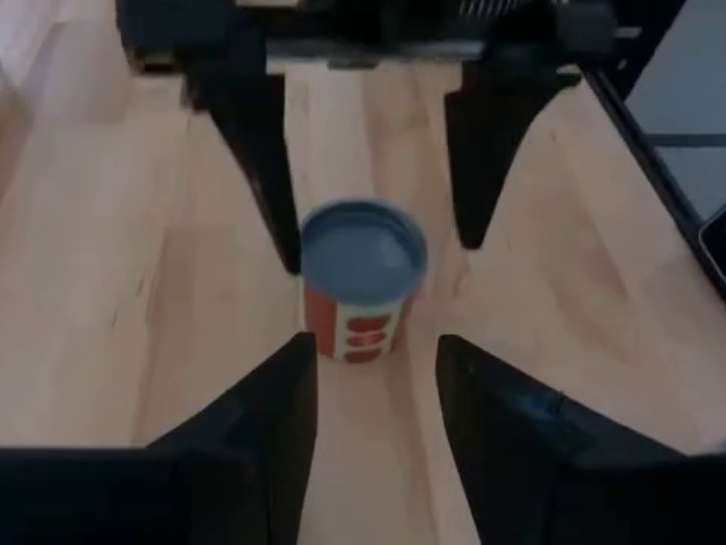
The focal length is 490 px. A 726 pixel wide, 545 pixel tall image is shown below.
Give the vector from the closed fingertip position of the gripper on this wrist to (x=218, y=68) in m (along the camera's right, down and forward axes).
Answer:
(-0.048, -0.080, 0.033)

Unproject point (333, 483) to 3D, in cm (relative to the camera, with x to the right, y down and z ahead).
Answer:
(-1.4, 9.7, 22.2)

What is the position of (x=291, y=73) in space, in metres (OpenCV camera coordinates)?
(-0.062, -0.169, 0.414)

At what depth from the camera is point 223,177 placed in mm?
333

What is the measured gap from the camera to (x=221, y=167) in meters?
0.339

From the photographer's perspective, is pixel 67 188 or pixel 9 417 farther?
pixel 67 188

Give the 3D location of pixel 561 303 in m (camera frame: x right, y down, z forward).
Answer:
(0.117, 0.018, 0.293)

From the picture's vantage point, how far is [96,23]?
1.442 ft

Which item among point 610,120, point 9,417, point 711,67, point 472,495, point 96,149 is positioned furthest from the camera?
point 711,67

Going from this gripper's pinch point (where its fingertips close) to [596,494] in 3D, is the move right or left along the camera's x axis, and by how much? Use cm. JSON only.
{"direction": "right", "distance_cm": 2.0}

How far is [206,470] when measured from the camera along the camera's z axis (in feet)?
0.127

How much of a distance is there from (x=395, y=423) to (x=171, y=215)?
191 mm

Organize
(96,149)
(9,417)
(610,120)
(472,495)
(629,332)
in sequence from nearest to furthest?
(472,495)
(9,417)
(629,332)
(96,149)
(610,120)

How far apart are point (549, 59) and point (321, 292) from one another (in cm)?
12.9

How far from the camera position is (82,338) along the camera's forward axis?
254 mm

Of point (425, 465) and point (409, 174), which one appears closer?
point (425, 465)

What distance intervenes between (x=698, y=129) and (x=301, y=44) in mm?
1975

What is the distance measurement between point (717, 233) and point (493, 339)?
154 millimetres

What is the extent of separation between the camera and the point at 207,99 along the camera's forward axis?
0.150m

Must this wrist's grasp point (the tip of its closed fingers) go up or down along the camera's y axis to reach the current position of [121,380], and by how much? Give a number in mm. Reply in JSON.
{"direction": "down", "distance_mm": 35}

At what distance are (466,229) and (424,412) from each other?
0.095 m

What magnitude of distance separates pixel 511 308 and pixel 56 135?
13.31 inches

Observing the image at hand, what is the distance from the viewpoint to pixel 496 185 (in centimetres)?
20.7

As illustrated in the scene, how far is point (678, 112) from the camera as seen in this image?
175.9cm

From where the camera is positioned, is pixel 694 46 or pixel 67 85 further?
pixel 694 46

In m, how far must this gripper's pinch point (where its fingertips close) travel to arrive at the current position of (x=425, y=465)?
0.142

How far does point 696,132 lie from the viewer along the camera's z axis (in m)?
1.695
